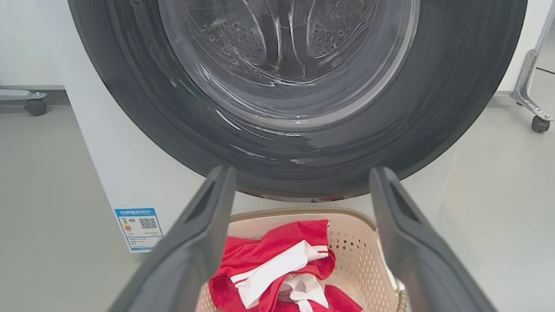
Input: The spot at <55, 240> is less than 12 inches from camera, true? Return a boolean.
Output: false
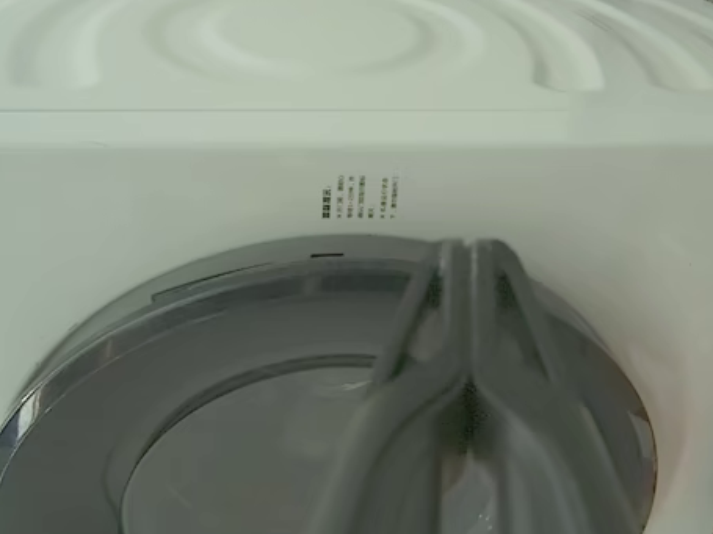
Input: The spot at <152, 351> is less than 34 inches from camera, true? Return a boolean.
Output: true
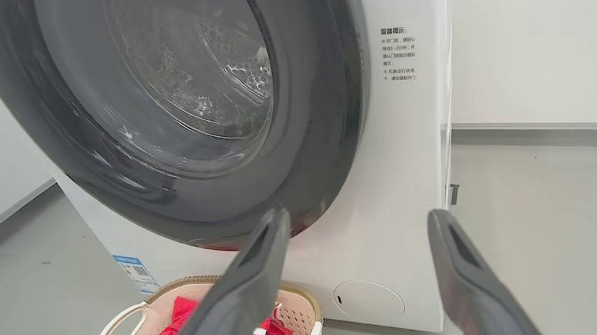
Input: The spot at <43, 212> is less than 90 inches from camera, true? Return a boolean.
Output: true
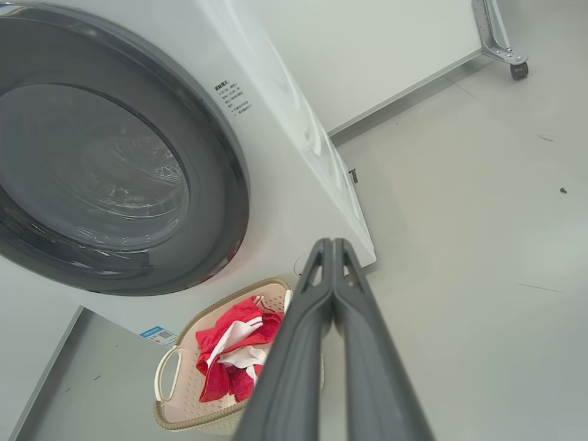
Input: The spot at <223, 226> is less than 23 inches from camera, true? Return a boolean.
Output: true
